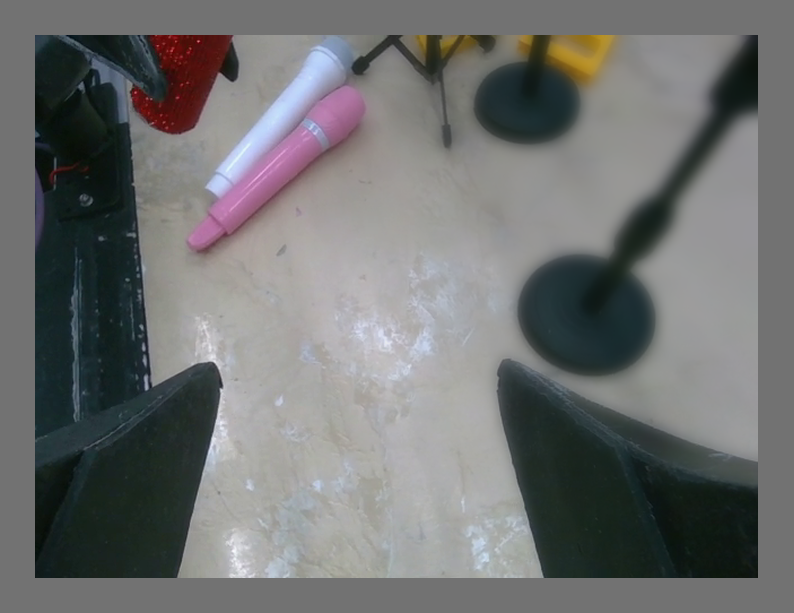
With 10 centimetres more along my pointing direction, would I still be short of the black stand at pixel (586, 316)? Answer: yes
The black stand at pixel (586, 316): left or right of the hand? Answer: Right, as far as I can tell.
